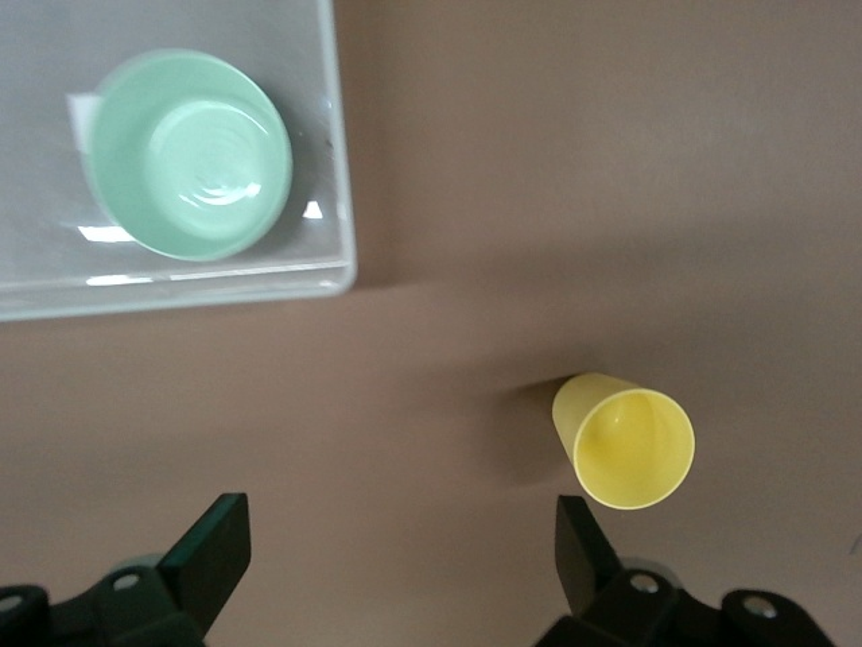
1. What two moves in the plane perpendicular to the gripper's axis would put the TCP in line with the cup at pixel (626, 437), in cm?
right: 14.8 centimeters, down: 3.4 centimeters
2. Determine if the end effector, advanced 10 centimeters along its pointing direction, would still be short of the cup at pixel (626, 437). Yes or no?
yes
